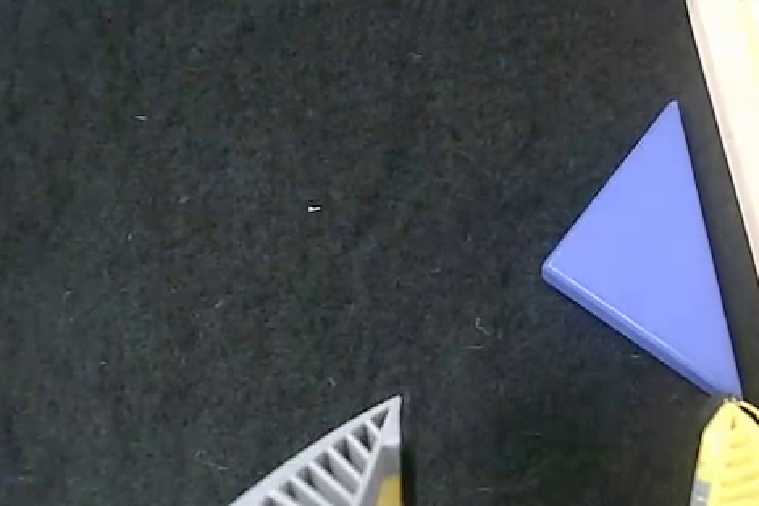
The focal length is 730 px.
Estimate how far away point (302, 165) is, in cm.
17.4
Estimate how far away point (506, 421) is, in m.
0.150
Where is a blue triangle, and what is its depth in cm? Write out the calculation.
Location: (633, 261)
Endpoints: (550, 283), (709, 248)
Span in pixels = √((709 − 550)² + (283 − 248)²) = 163 px
Physical span ≈ 3.3 cm
Depth = focal length × physical span ÷ span in pixels = 730 × 3.3 ÷ 163 = 14.8 cm
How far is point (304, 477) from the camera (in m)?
0.107
